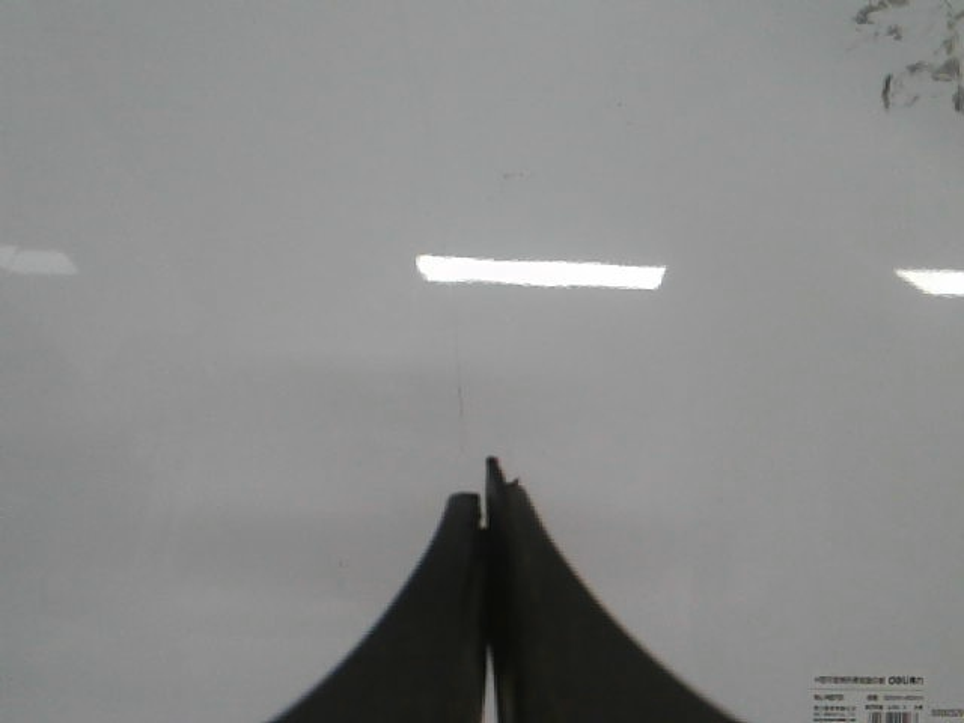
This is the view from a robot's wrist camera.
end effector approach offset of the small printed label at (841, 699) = 153 mm
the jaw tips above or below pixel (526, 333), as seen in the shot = Below
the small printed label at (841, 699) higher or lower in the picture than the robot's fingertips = Lower
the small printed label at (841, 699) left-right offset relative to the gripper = 154 mm right
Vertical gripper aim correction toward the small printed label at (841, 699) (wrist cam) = Down
